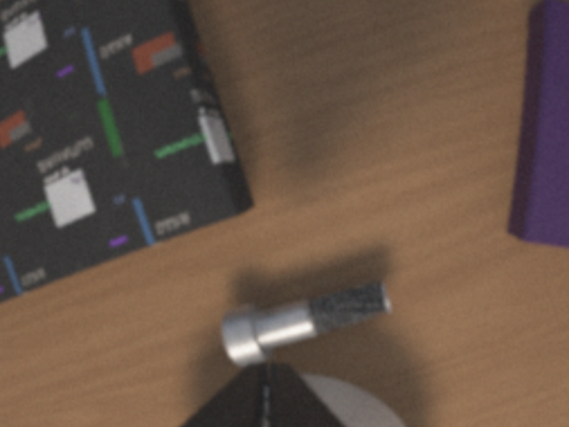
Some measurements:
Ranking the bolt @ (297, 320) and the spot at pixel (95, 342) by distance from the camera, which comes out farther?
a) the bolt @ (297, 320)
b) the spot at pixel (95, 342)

b

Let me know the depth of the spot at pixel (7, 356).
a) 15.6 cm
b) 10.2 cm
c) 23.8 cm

c

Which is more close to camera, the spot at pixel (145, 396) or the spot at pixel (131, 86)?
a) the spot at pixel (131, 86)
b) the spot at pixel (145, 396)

a

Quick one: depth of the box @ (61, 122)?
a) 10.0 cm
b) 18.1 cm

b

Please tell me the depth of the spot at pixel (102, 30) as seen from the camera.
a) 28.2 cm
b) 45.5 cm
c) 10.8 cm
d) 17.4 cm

d

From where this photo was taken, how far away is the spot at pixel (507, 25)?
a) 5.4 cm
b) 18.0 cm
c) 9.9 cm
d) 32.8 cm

b

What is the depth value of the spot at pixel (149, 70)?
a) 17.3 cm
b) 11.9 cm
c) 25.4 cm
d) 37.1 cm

a

